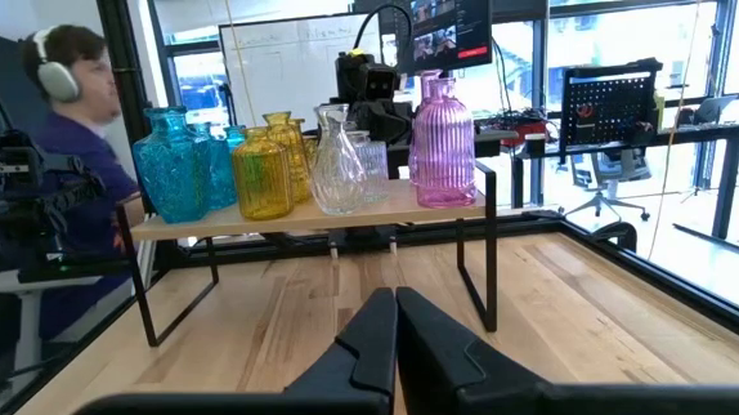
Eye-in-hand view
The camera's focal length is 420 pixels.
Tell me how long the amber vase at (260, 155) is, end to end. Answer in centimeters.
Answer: 10.3
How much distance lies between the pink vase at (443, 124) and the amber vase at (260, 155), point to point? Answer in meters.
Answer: 0.193
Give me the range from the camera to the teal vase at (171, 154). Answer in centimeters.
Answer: 45.0
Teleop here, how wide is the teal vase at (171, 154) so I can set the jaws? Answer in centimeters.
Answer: 7.4
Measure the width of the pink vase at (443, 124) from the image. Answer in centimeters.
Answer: 6.1
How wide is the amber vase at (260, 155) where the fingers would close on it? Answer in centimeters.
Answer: 6.0
